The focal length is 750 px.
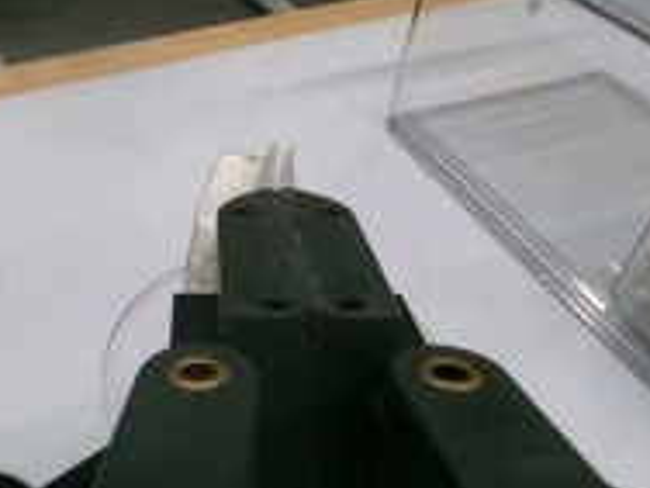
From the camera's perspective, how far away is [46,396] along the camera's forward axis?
25.2 cm

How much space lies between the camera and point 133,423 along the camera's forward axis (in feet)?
0.206

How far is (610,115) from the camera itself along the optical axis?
0.277 m

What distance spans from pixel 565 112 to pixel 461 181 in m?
0.070

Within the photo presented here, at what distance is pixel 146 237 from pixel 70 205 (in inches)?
1.55

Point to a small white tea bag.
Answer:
(212, 219)

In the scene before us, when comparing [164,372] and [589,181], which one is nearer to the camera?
[164,372]

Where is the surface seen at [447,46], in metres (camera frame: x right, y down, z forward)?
(0.052, -0.087, 0.338)

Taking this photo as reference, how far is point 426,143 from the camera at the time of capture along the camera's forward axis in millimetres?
368

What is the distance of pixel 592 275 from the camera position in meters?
0.305

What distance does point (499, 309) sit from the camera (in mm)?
313

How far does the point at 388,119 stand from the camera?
38.8 centimetres

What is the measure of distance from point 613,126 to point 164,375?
0.242 meters

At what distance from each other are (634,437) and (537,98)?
12.7 centimetres

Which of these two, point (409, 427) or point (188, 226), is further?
point (188, 226)

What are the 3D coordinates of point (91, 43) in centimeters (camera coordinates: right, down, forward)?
(-53.8, -46.3, 165.9)

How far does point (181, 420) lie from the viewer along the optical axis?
6.4cm

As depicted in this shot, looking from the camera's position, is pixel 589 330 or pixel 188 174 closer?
pixel 589 330
